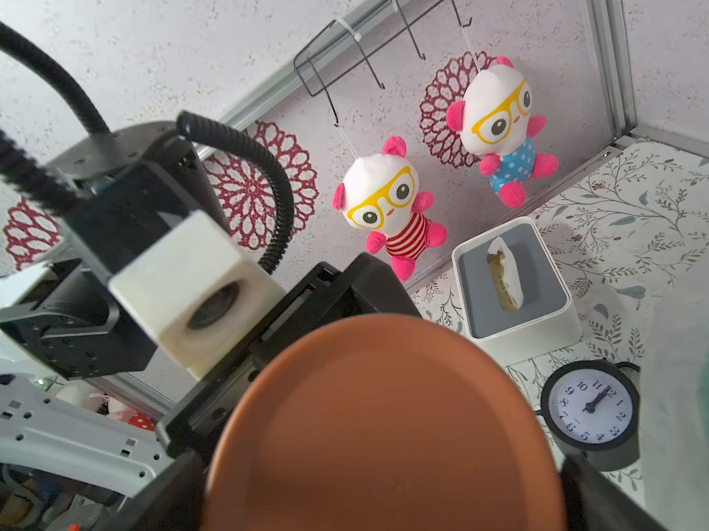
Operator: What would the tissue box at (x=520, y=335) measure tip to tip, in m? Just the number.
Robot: 0.190
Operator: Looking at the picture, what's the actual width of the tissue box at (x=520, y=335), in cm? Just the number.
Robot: 12.5
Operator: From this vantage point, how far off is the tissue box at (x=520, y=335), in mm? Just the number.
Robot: 431
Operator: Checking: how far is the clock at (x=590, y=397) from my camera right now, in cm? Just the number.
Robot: 36.3
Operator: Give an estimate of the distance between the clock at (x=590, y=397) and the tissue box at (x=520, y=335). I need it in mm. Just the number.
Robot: 92
